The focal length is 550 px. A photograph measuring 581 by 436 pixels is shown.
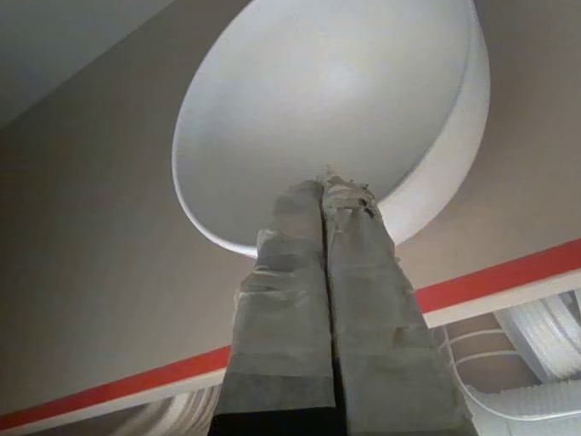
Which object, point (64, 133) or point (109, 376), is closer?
point (109, 376)

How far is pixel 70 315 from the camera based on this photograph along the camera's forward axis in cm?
34.1

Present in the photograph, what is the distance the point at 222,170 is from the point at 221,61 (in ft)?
0.15

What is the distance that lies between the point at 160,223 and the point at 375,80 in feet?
0.53

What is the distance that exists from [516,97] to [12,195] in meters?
0.39

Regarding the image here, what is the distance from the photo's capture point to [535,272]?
0.19 metres

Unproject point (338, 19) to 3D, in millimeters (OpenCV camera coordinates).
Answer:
(19, -80, 222)

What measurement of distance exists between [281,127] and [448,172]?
9.1 centimetres

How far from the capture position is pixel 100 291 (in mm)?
331

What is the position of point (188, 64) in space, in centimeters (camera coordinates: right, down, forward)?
(-6.8, -10.3, 36.6)

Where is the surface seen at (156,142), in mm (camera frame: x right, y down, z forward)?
(-87, -49, 354)

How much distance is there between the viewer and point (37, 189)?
42.2 cm

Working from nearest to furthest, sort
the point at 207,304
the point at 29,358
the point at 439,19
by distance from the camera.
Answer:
the point at 439,19 < the point at 207,304 < the point at 29,358

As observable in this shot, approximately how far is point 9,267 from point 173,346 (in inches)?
7.76

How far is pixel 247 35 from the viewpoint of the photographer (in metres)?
0.23

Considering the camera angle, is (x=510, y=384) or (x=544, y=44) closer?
(x=544, y=44)

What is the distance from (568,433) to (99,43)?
43.4 centimetres

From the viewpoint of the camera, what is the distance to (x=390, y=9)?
20.9 cm

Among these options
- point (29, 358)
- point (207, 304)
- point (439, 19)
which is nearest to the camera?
point (439, 19)

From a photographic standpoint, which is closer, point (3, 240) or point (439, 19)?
point (439, 19)

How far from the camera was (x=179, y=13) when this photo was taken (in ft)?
1.29

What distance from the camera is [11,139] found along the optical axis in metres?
0.49

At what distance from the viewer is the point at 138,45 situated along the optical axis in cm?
41.1
